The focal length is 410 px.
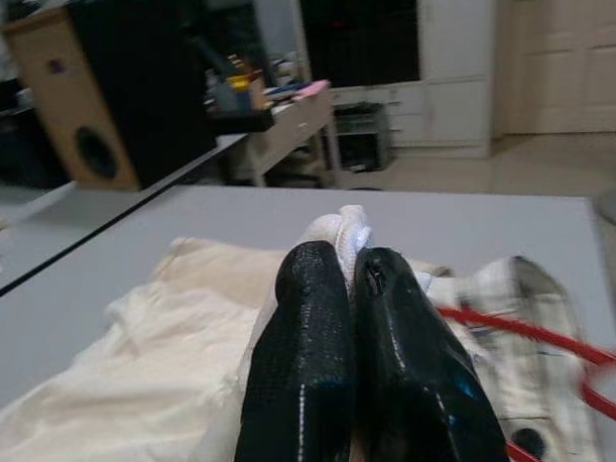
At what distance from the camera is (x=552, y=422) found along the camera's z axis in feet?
0.850

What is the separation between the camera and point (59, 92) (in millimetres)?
830

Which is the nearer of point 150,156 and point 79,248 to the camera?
point 79,248

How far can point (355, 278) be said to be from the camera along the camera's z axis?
0.087 m

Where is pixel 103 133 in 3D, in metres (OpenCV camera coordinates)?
(-0.407, -0.194, 0.825)

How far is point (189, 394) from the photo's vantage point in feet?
1.084

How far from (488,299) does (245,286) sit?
0.850ft

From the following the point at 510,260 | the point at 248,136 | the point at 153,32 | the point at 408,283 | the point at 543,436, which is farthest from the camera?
the point at 248,136

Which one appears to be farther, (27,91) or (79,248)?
(27,91)

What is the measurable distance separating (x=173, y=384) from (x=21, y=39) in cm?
81.7

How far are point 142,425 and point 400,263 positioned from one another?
303 millimetres

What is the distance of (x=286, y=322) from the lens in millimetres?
66

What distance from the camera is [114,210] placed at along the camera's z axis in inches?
31.58

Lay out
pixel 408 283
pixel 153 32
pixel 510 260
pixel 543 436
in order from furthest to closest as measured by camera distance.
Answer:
1. pixel 153 32
2. pixel 510 260
3. pixel 543 436
4. pixel 408 283

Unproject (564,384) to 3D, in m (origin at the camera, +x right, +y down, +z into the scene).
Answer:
(0.181, 0.109, 0.289)

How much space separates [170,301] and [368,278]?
0.391 meters

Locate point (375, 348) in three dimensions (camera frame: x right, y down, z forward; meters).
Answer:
(0.011, 0.018, 0.064)

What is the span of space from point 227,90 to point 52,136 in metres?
0.442

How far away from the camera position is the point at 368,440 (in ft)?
0.214

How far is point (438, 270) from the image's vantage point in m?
0.387

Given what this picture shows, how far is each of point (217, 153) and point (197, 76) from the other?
0.588 ft

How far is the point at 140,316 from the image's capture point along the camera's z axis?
0.421m
